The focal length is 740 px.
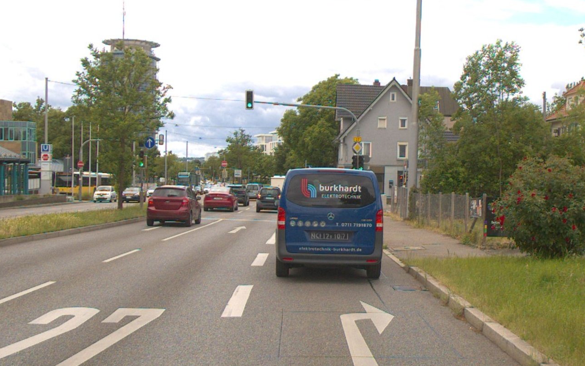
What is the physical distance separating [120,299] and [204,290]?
4.97ft

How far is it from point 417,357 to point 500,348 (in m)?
1.11

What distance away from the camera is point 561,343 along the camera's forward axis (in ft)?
21.8

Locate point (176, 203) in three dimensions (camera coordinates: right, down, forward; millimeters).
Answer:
(-4281, 726, 27611)

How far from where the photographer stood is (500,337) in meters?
7.55

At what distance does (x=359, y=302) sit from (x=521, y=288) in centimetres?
224

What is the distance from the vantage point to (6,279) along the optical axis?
38.9 ft

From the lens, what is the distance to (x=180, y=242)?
1998 cm

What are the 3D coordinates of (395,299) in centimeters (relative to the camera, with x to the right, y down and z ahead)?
(146, 158, 1037)

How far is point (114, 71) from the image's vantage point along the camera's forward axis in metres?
32.9

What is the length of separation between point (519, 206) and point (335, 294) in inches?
155

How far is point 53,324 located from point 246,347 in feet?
8.16

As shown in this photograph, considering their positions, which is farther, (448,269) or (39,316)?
(448,269)

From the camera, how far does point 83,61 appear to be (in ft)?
106

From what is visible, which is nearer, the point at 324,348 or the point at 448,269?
the point at 324,348

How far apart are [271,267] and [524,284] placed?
19.5ft

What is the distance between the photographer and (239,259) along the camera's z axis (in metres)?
16.1

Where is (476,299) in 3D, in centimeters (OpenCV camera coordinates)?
(241, 146, 956)

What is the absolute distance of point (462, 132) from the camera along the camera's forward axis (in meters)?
33.5

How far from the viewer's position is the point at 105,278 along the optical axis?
40.9 feet

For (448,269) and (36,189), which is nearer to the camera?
(448,269)

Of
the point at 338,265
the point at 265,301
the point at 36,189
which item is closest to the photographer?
the point at 265,301

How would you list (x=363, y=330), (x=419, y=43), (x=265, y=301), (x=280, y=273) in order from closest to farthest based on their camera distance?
(x=363, y=330) → (x=265, y=301) → (x=280, y=273) → (x=419, y=43)
